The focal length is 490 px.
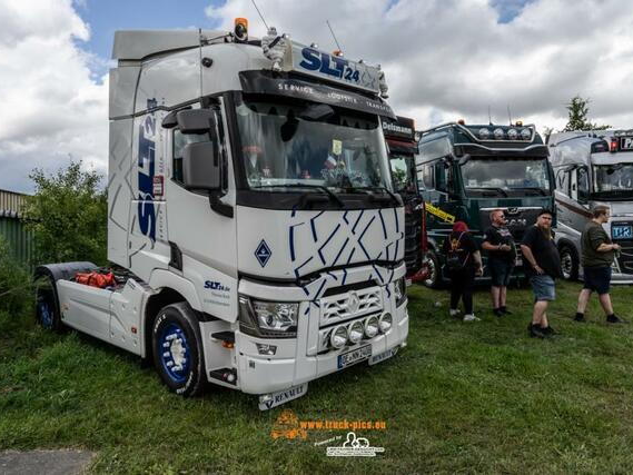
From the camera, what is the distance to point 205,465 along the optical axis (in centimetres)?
344

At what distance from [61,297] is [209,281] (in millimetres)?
3280

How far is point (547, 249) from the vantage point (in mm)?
6411

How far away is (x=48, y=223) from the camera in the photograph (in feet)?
29.1

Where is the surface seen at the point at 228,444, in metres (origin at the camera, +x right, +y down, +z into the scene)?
(-0.66, 1.56, 3.68)

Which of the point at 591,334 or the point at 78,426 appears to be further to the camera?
the point at 591,334

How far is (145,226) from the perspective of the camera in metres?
4.86

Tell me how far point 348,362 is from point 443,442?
104 cm

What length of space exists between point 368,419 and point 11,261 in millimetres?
4512

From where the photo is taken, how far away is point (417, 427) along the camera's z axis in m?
3.91

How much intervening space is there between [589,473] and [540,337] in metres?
3.44

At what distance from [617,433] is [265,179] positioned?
11.3 ft

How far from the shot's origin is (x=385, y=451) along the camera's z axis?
3.61m

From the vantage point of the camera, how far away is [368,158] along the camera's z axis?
473 centimetres

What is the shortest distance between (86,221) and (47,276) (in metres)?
2.54

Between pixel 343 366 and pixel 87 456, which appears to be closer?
pixel 87 456

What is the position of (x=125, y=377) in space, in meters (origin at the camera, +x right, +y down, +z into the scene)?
(-1.94, 1.42, 4.96)

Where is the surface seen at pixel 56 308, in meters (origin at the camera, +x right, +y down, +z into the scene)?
(-3.44, 0.94, 6.50)

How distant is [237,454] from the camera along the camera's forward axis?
3.53m

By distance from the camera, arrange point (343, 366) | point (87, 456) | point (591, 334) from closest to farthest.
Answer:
point (87, 456) → point (343, 366) → point (591, 334)

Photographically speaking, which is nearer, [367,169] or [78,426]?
[78,426]

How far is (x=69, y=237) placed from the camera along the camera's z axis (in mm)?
8853

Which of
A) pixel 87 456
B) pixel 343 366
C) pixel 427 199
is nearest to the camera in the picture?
pixel 87 456
